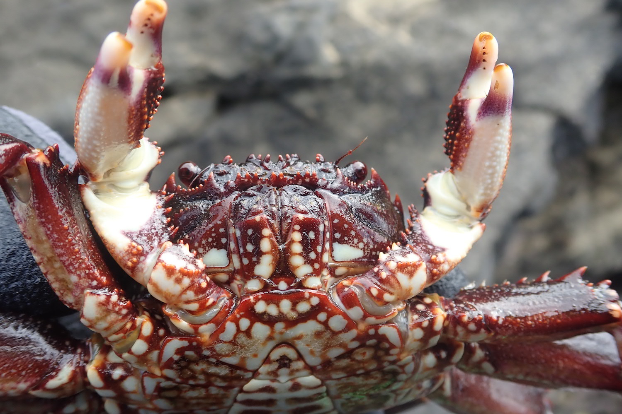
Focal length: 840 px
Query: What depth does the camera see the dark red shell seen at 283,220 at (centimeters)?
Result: Approx. 17.4cm.
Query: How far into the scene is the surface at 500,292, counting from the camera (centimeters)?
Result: Approx. 19.7cm.
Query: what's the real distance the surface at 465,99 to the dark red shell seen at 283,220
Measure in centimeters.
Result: Approx. 4.6cm.
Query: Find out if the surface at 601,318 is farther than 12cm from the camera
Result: Yes.
